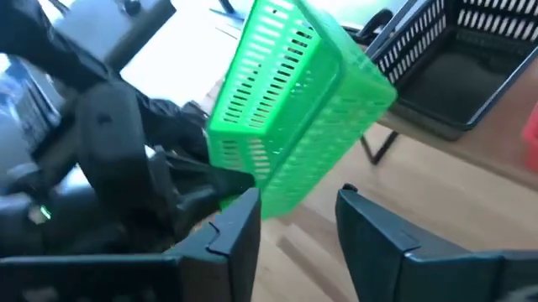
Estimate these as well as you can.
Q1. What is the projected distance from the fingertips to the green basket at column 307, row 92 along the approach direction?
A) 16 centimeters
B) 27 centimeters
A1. A)

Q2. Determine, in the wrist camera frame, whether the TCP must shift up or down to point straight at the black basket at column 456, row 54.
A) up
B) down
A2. A)

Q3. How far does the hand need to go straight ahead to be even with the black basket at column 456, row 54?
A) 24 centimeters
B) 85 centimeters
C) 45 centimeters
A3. A)

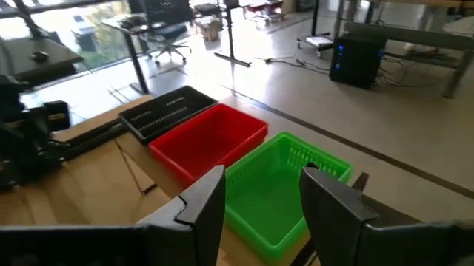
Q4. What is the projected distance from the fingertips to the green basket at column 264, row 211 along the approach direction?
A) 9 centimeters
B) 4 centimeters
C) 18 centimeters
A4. C)

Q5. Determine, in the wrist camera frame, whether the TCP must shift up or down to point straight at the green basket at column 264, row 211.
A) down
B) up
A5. A)

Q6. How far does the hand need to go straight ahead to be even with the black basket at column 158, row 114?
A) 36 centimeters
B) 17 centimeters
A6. A)

